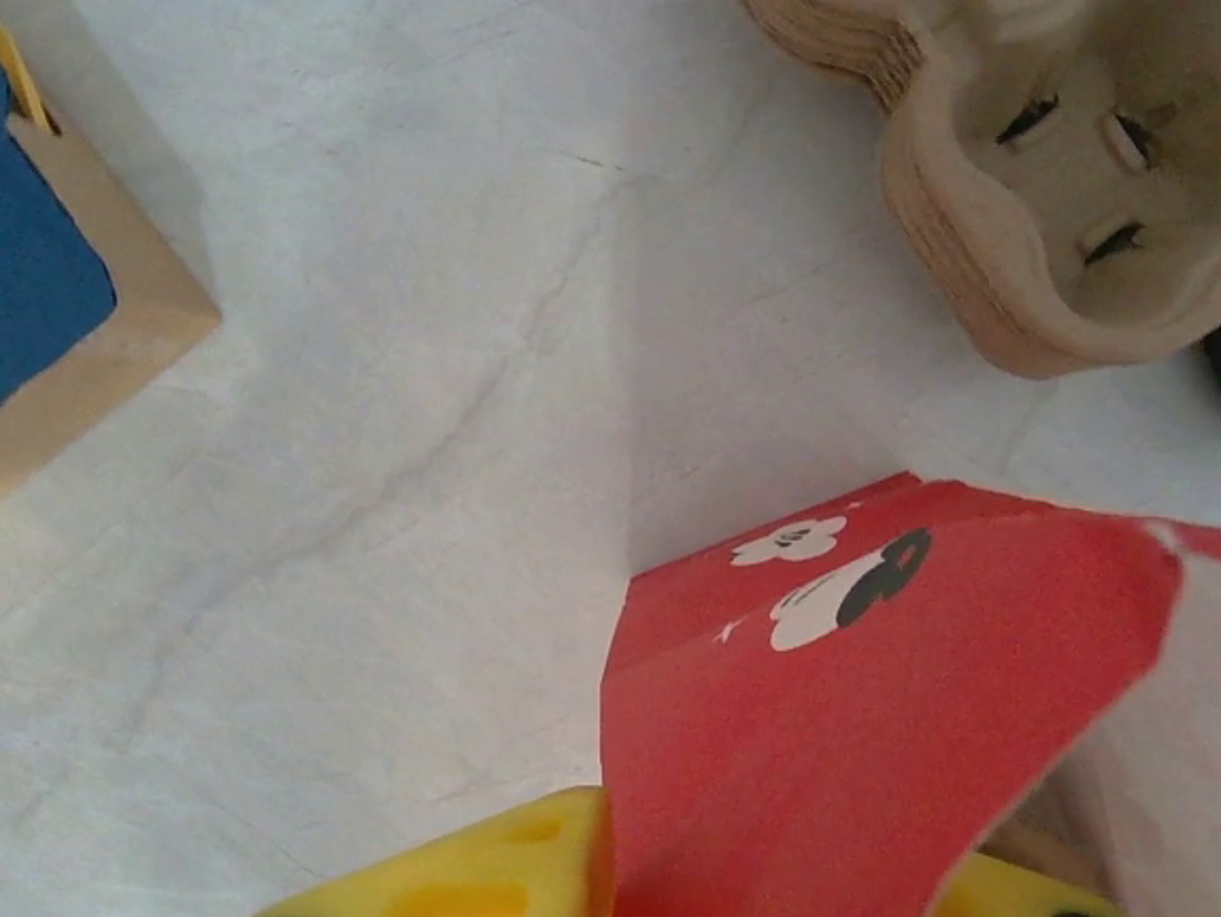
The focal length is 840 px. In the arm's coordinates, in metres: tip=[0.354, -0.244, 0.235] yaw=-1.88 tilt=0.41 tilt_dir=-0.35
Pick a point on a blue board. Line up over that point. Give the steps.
Blue board: at (58, 296)
Spot straight below the gripper: (659, 585)
Offset right in the picture ≈ -0.176 m
Offset up in the picture ≈ 0.093 m
Picture right, in the arm's axes = (cos(yaw), sin(yaw)) = (cos(-1.88), sin(-1.88)) = (-0.304, -0.953)
Picture up, in the arm's axes = (-sin(yaw), cos(yaw)) = (0.953, -0.304)
Move = offset right * picture right + offset up * picture up = -0.176 * (-0.304, -0.953) + 0.093 * (0.953, -0.304) = (0.142, 0.139) m
Goal = tip + move = (0.354, -0.244) + (0.142, 0.139) = (0.496, -0.105) m
Distance to move = sqrt(0.142^2 + 0.139^2) = 0.199 m
Lined up to begin with (within 0.02 m)? 0.199 >= 0.02, so no
